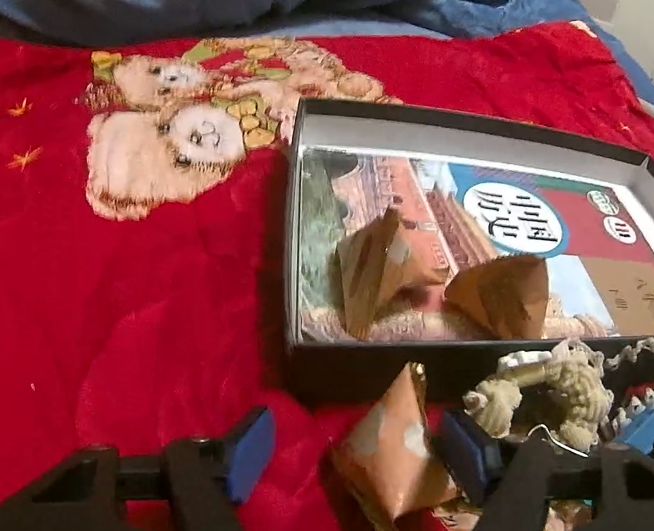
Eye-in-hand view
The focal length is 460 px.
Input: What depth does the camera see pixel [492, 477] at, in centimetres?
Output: Estimated at 9.3 cm.
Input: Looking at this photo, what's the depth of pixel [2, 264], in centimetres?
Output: Its depth is about 21.4 cm.
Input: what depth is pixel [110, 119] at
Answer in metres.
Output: About 0.341 m from the camera.
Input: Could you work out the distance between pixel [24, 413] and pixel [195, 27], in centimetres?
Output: 54.1 cm
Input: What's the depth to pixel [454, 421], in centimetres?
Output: The camera is 12.4 cm from pixel [454, 421].
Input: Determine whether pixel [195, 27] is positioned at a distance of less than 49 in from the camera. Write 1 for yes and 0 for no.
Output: 1
